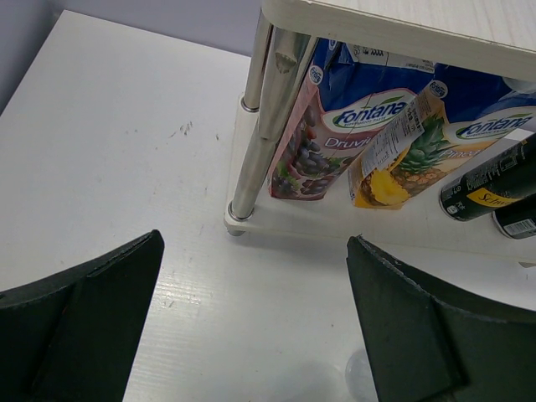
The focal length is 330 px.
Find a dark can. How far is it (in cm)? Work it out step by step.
Pixel: (503, 180)
Edges: (484, 163), (508, 204)
Size in pixels = sqrt((508 - 484)^2 + (204 - 163)^2) = 48 px
Actual size ≈ 5.4 cm
Depth = focal length * actual size / size in pixels = 330 * 5.4 / 48 = 37.1 cm
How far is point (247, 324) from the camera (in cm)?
40.6
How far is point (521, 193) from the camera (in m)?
0.351
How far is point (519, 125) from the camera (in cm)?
25.6
